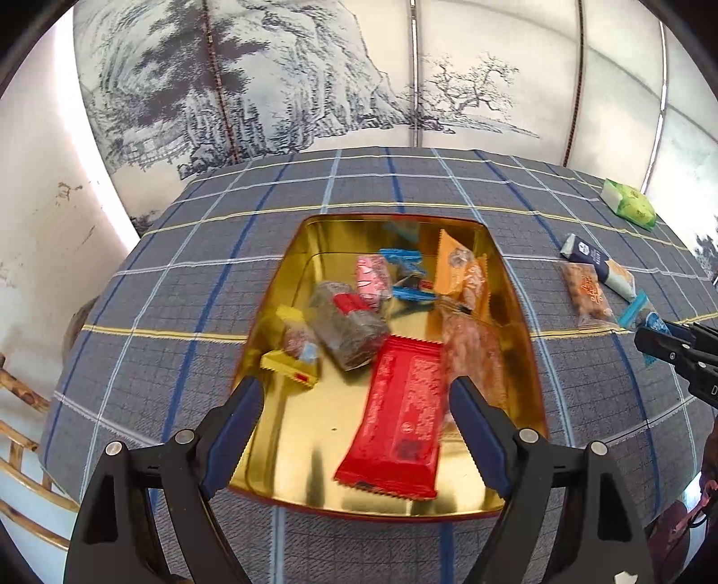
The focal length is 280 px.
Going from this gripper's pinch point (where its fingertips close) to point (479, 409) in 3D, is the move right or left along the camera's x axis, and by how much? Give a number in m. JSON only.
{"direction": "right", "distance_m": 0.042}

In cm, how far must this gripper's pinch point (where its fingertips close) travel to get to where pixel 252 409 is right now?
5.4

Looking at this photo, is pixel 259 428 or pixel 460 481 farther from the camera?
pixel 259 428

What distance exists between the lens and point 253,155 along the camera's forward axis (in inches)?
25.40

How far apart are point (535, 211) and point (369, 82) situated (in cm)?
50.5

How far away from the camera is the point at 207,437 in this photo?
0.223 feet

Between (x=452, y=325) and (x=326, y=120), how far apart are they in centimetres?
65.4

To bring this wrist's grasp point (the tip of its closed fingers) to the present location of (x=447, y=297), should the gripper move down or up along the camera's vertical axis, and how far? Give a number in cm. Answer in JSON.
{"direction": "up", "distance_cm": 4.1}

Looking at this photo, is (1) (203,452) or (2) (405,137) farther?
(2) (405,137)

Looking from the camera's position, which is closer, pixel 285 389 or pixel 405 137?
pixel 285 389

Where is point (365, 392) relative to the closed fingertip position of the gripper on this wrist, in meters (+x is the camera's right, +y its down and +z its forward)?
(0.006, 0.027, 0.059)

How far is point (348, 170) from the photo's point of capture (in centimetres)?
45.3

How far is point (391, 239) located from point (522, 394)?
0.184m

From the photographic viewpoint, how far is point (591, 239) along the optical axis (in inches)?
11.94

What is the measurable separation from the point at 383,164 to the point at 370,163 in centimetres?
2.5

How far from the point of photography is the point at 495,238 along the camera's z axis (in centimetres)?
30.1

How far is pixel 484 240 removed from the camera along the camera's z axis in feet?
0.765

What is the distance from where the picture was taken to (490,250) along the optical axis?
223mm

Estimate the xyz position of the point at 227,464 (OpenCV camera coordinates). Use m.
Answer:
(-0.040, 0.049, 0.069)

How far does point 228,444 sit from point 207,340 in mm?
182

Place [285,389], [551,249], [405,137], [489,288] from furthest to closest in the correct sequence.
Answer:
[405,137] > [551,249] > [489,288] > [285,389]

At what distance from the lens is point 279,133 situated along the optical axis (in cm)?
60.6

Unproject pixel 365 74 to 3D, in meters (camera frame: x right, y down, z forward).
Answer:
(0.019, -0.566, 0.504)

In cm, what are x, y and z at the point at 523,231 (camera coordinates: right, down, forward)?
(22.2, -9.9, 31.1)

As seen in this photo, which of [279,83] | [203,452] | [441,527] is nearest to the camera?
[203,452]

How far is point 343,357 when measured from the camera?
18.7 cm

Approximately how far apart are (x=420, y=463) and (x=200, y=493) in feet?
0.420
